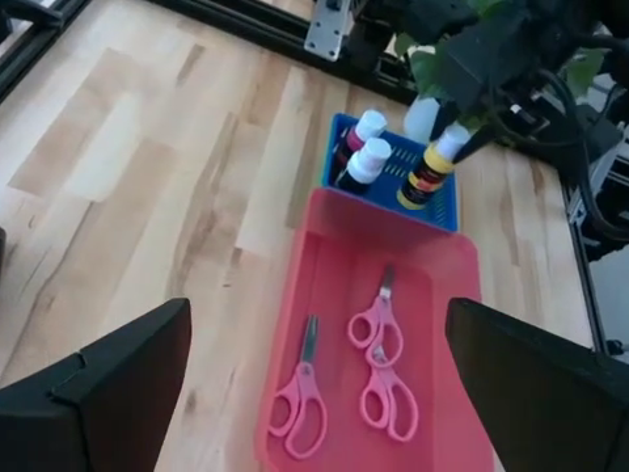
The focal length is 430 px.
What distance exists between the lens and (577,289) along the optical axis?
0.58 meters

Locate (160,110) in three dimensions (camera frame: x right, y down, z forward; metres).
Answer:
(-0.178, -0.144, 0.477)

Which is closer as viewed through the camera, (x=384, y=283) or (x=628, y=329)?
(x=384, y=283)

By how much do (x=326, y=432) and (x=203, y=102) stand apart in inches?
15.29

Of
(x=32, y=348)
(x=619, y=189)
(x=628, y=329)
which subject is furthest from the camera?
(x=628, y=329)

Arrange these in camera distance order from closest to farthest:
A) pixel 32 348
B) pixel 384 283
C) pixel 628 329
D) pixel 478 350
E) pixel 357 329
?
pixel 478 350 < pixel 32 348 < pixel 357 329 < pixel 384 283 < pixel 628 329

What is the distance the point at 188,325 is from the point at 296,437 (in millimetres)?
292

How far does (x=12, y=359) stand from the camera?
30.7 cm

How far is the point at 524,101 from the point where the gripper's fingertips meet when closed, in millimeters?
278

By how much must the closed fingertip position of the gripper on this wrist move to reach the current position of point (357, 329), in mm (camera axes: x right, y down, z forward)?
(40, 73, 315)

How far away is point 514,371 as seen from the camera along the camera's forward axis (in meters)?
0.08

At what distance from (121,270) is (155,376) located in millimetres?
324

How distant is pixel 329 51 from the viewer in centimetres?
60.8

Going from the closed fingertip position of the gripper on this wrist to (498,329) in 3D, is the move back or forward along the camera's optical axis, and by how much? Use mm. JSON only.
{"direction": "back", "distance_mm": 21}

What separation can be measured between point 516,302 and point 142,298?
0.43 m

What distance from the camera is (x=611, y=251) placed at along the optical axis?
0.82 m

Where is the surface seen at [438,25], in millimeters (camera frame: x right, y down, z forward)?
(99, -170, 351)

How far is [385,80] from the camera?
62.5 cm

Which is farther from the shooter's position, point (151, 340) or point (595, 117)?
point (595, 117)

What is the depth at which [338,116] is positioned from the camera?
0.48m

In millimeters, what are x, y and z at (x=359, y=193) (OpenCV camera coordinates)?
(46, -44, 448)

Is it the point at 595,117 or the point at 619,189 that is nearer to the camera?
the point at 595,117

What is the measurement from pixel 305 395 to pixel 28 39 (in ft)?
1.56

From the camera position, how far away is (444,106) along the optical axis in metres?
0.40

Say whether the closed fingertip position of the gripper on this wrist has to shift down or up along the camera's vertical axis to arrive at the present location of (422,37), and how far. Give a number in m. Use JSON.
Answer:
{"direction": "up", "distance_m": 0.185}

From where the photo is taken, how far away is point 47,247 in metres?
0.36

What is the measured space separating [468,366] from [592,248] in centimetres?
85.9
